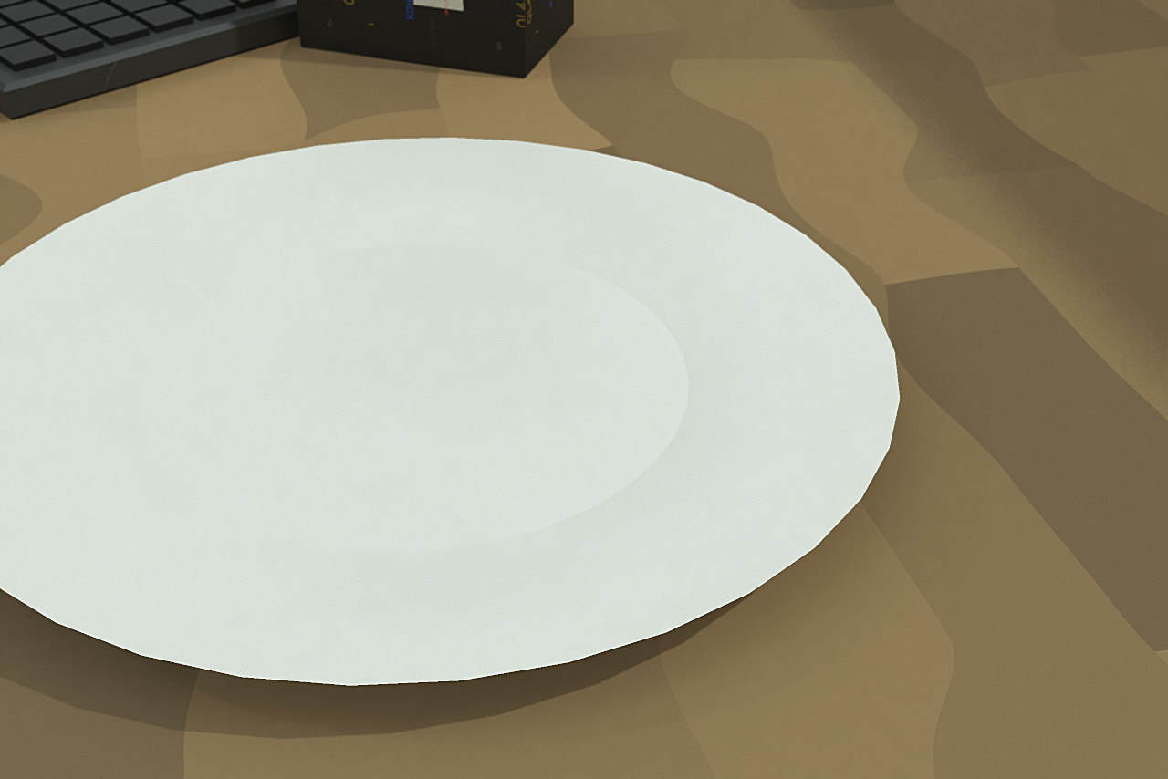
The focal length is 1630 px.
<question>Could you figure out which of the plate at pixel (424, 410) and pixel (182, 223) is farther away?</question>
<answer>Pixel (182, 223)</answer>
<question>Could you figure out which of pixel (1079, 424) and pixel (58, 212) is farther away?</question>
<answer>Pixel (58, 212)</answer>
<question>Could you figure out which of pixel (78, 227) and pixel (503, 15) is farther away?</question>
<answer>Pixel (503, 15)</answer>
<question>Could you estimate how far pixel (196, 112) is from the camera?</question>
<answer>59.0 centimetres</answer>
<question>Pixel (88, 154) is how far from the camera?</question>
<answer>56.1 centimetres</answer>
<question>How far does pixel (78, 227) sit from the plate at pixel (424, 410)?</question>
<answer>13.6 centimetres</answer>
